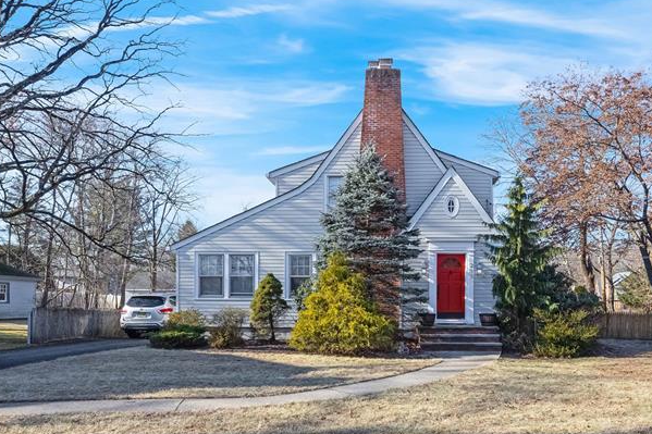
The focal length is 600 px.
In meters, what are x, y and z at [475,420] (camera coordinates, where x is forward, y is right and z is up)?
(6.71, 1.73, -2.37)

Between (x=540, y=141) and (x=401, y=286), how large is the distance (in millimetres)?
8936

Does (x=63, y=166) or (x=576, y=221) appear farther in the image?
(x=63, y=166)

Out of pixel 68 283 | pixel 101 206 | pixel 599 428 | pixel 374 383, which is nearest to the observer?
pixel 599 428

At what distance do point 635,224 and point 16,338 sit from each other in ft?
68.5

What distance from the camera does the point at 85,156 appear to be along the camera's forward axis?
27.5 m

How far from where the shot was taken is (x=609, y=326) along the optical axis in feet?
76.3

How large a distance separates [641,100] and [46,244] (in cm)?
2963

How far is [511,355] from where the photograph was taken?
1445cm

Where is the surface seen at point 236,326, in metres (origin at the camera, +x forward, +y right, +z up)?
(15.76, -2.24, -2.84)

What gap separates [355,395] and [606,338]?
699 inches

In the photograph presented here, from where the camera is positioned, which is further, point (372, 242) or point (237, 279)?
point (237, 279)

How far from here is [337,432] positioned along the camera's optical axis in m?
6.29

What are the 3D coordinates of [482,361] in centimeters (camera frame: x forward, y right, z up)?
(1278, 345, -319)

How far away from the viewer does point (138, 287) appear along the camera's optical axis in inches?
2477

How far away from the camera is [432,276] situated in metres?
17.1

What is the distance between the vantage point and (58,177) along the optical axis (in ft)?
76.4

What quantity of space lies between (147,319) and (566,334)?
1475 centimetres

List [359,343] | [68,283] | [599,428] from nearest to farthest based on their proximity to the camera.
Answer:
[599,428] < [359,343] < [68,283]

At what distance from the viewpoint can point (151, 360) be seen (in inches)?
513

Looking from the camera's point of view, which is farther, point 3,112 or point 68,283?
point 68,283

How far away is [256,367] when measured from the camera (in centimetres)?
1175

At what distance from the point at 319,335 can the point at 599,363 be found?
6.32 metres
